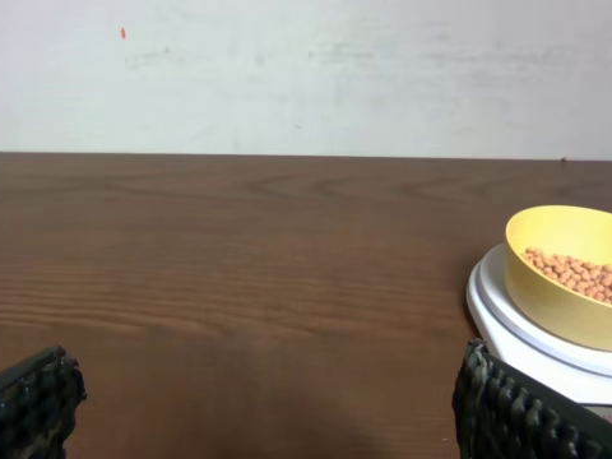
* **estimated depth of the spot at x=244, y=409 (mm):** 264
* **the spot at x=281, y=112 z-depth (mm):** 579
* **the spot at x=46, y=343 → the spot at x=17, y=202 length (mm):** 257
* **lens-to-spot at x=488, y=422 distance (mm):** 92
